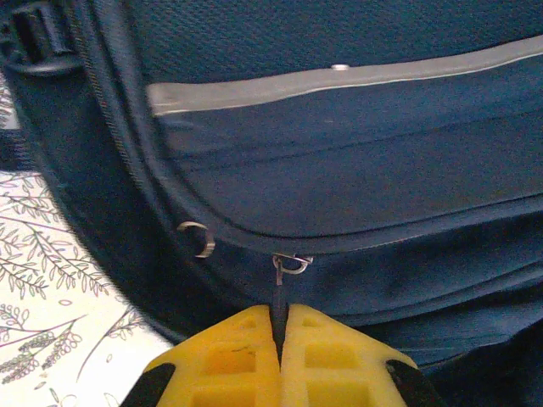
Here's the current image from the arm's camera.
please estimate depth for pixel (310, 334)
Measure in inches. 2.9 inches
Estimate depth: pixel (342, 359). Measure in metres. 0.071 metres
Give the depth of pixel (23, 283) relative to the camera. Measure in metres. 0.156 metres
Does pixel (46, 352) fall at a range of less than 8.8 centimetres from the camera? no
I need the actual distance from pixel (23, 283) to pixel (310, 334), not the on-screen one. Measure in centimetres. 15.2 centimetres
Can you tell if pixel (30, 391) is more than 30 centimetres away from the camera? no
